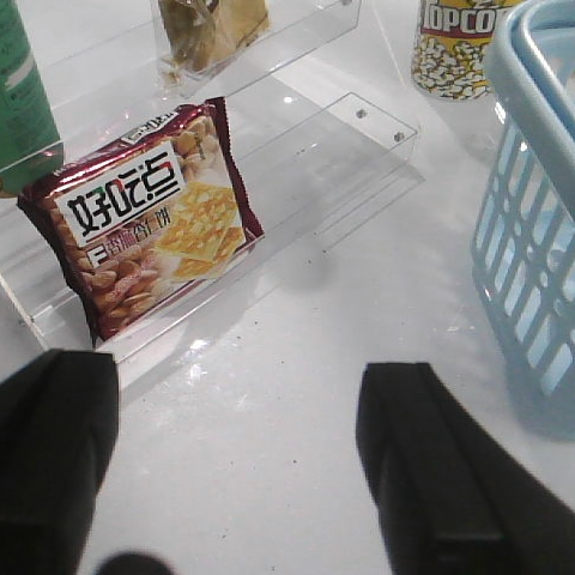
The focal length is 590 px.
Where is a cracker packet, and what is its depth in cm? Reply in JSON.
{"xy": [143, 221], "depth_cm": 36.8}
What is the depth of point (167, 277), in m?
0.398
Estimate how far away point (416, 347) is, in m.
0.405
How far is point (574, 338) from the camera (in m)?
0.308
